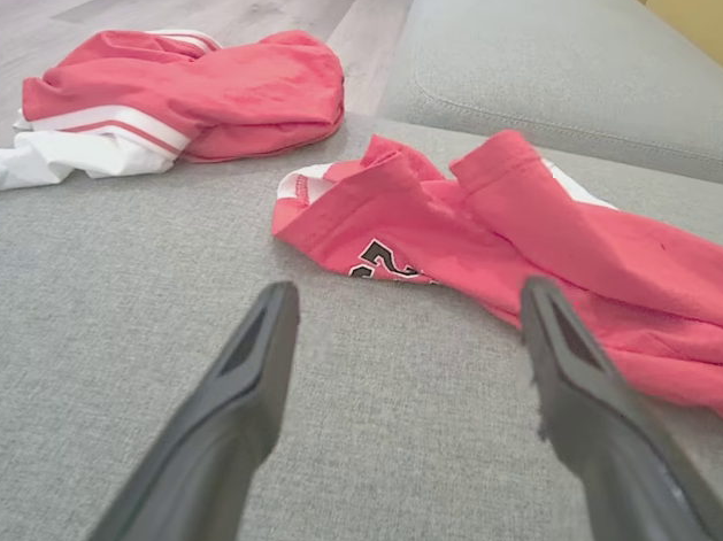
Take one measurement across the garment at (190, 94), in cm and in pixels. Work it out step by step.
Actual size ≈ 21.0 cm
Edges: (22, 113), (343, 78)
Size in the image = √((343 − 22)² + (113 − 78)²) = 323 px
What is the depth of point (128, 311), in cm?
24.2
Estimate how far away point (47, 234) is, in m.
0.277
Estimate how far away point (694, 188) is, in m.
0.441
